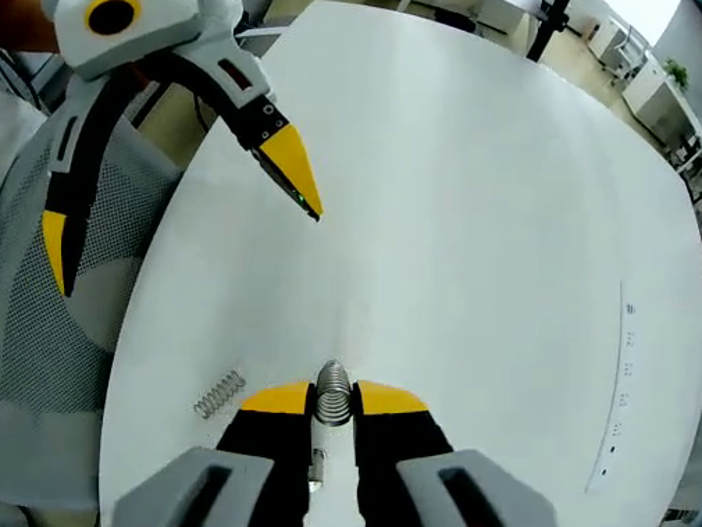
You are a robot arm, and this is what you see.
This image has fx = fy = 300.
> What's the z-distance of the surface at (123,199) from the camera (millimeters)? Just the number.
219
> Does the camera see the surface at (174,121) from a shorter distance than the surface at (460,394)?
No.
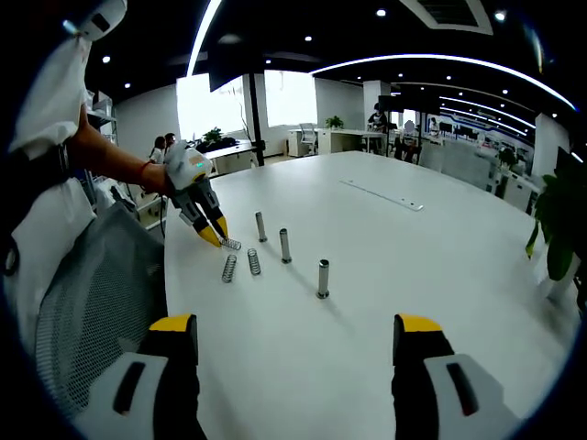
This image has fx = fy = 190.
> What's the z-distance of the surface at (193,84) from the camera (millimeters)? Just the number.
3012
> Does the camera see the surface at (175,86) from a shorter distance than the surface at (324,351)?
No.
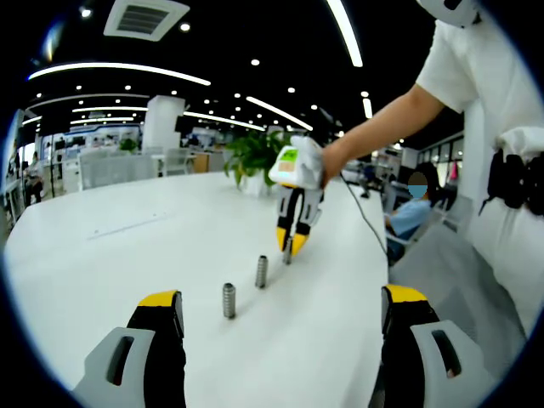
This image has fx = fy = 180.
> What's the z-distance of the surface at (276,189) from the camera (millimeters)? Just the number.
1013
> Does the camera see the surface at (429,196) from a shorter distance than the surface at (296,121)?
Yes.
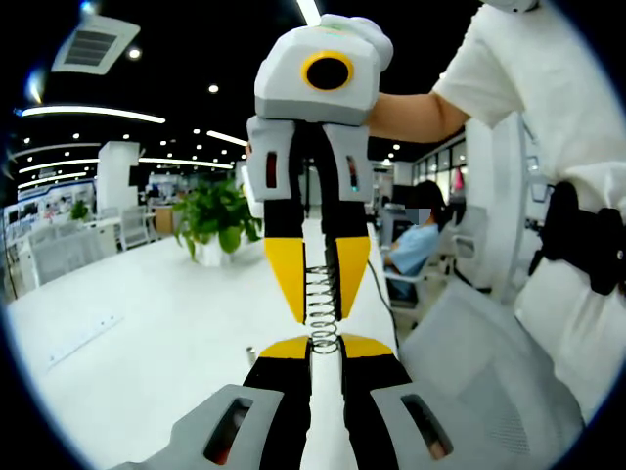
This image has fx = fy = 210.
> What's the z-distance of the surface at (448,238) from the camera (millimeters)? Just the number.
1873
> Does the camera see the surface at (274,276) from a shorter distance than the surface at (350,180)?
No.
